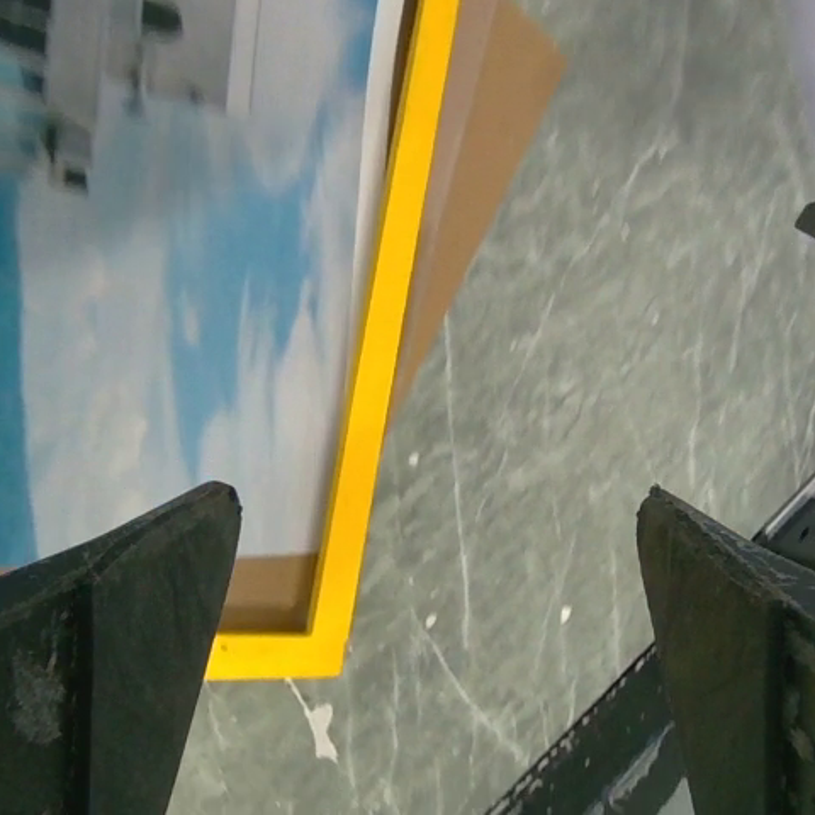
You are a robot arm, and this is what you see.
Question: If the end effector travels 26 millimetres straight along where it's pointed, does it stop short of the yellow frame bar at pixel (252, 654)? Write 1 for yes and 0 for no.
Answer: 1

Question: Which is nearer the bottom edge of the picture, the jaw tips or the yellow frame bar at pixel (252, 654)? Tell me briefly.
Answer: The yellow frame bar at pixel (252, 654) is closer to the bottom edge than the jaw tips.

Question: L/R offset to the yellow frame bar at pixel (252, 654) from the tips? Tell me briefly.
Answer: 93 millimetres left, roughly.

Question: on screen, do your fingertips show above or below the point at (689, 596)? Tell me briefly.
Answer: The fingertips appear above the point at (689, 596) in the photo.

